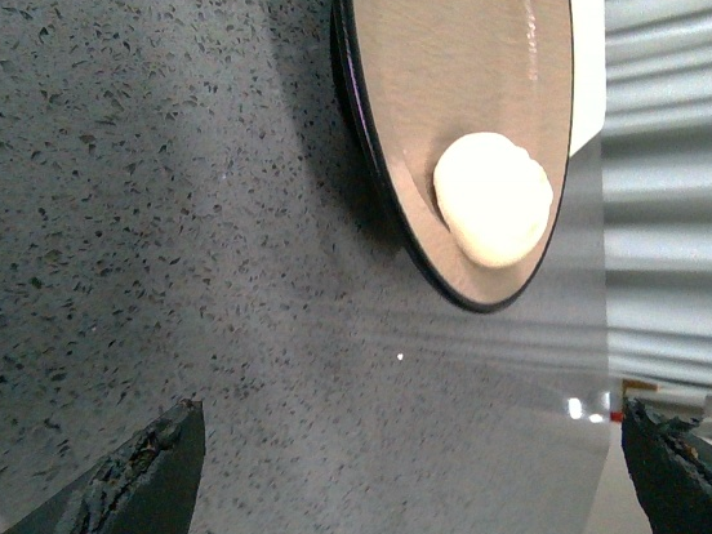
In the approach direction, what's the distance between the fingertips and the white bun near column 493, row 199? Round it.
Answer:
12 cm
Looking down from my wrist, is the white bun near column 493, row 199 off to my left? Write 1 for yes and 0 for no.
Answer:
0
